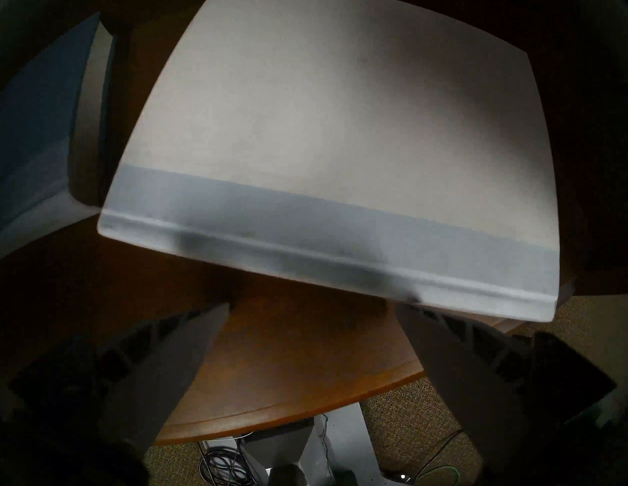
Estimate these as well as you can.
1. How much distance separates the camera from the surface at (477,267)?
10.4 cm
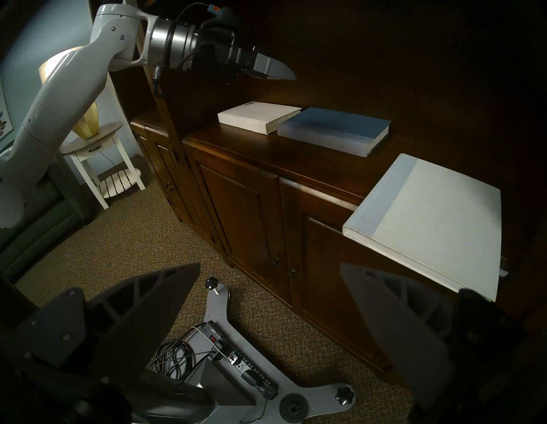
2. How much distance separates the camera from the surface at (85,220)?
168.1 cm
